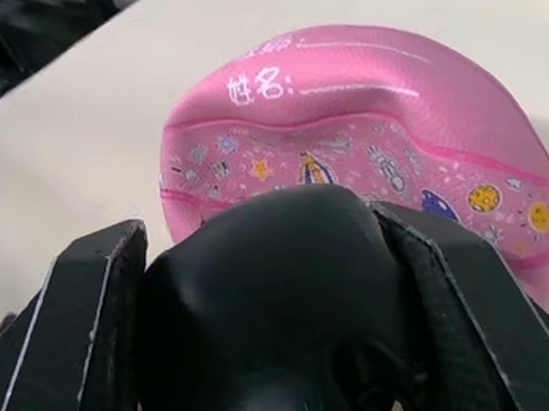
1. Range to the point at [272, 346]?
0.071 metres
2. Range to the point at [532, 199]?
0.235 metres
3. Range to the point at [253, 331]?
0.073 metres
